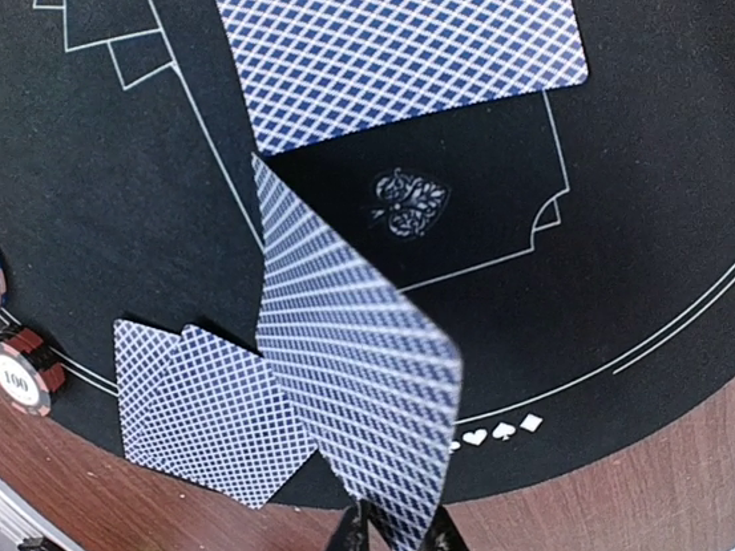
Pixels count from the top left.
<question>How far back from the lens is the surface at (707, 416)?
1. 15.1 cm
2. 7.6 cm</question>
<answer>1</answer>
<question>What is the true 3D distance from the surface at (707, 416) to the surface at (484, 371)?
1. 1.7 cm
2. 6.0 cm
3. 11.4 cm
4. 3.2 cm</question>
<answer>3</answer>
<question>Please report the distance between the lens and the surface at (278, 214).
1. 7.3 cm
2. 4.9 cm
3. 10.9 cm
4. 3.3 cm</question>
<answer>3</answer>
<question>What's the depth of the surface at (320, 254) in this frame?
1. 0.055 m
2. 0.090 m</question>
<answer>2</answer>
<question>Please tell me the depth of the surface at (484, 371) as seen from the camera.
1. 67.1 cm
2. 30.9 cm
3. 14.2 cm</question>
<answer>3</answer>
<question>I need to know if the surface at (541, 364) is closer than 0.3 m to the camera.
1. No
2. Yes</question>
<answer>2</answer>
